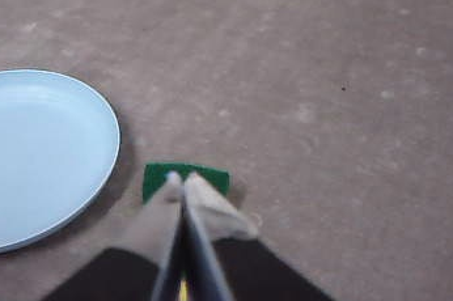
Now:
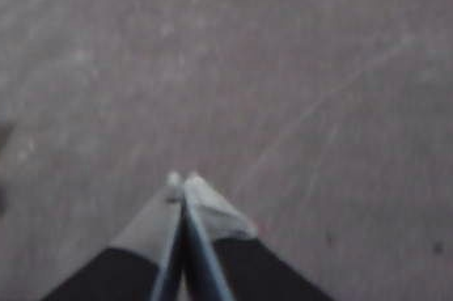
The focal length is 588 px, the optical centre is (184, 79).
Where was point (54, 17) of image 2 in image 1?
[282, 51]
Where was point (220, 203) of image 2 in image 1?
on the gripper
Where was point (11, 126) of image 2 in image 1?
[244, 190]
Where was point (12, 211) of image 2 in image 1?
hidden
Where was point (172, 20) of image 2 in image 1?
[394, 80]
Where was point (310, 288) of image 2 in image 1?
on the gripper
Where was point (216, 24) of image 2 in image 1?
[438, 96]
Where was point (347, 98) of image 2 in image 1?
out of view
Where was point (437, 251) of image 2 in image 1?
out of view
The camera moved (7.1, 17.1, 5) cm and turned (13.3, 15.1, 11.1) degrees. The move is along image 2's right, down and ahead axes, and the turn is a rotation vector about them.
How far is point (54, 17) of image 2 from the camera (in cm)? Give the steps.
Match in image 1: (282, 51)
Lens distortion: small
Corrected for the turn = (282, 51) rotated by (-13.3, -15.1, -11.1) degrees = (133, 185)
Shift in y = 185 - 17 = 168 px
Pixels from centre = 185 - 79 = 106 px
Depth = (focal length * move down - pixels from centre * move ahead) / shift = (588 * 17.1 - 106 * 5) / 168 = (10054.8 - 530) / 168 = 9524.8 / 168 = 56.7 cm
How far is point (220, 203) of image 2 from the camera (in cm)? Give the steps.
Match in image 1: it moves with the camera, so can't triangulate
Estimated depth ~ 11.8 cm
